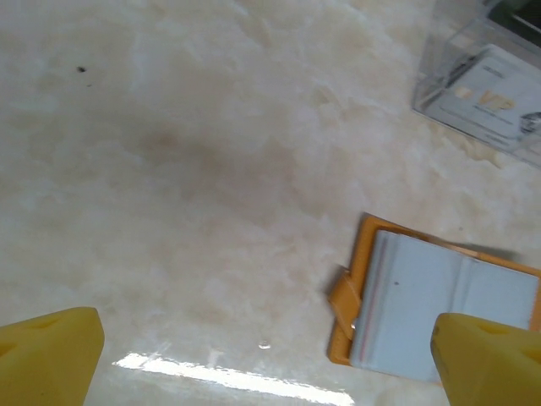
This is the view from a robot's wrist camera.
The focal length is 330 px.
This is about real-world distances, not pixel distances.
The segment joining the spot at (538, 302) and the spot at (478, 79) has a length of 19 cm.
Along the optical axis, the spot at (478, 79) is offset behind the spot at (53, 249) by 4 cm.
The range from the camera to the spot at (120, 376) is 19 cm.
